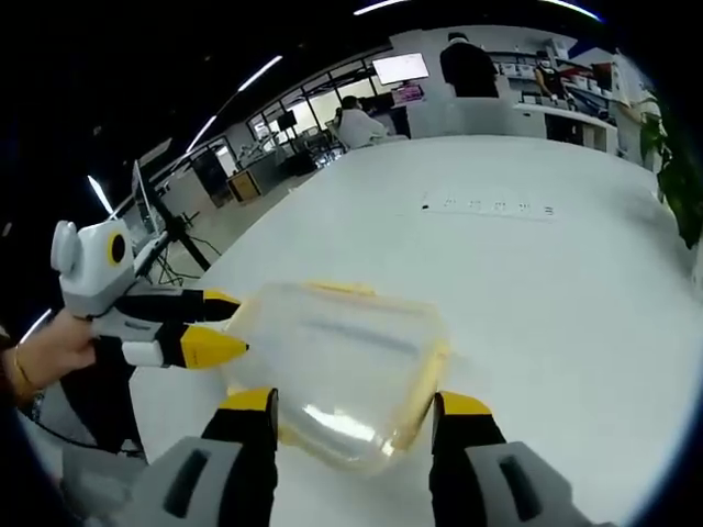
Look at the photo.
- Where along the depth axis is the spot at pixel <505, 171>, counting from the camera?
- 37.3cm
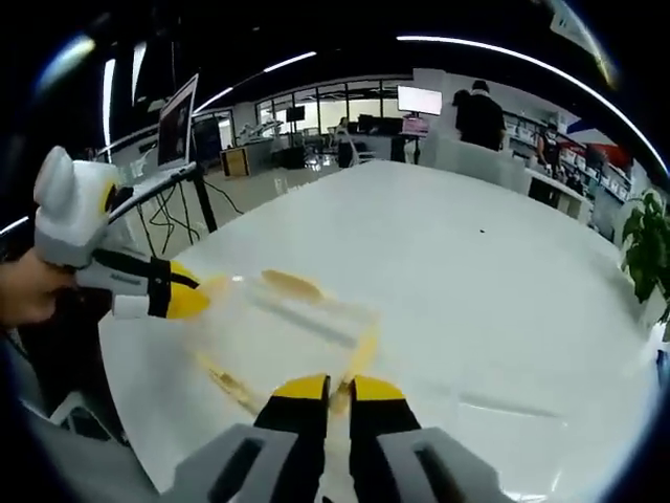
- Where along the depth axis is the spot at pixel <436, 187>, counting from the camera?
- 61.6cm
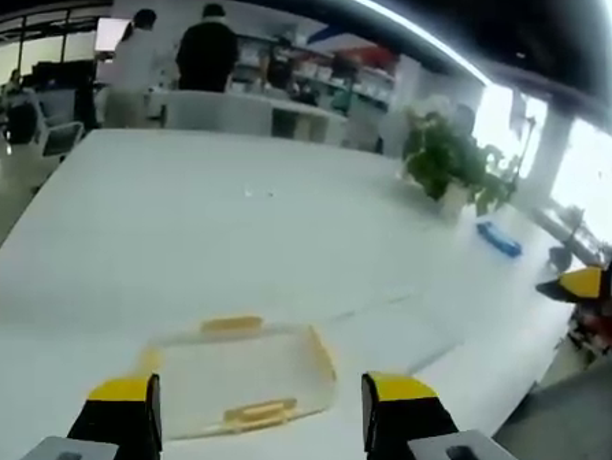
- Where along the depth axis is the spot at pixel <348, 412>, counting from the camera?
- 23.5cm
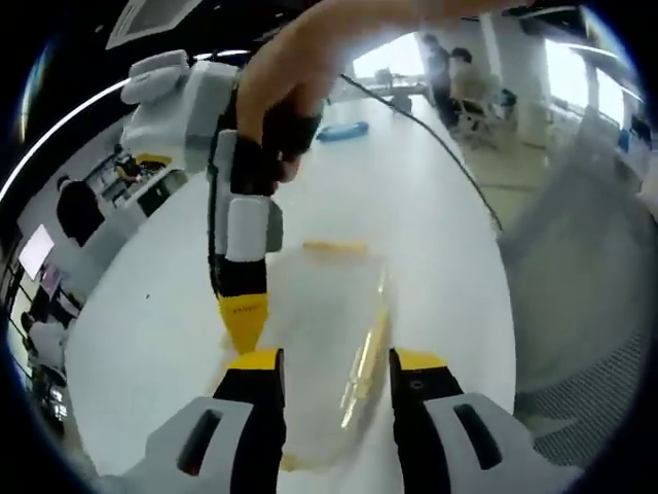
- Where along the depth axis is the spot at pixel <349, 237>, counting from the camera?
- 30.7cm
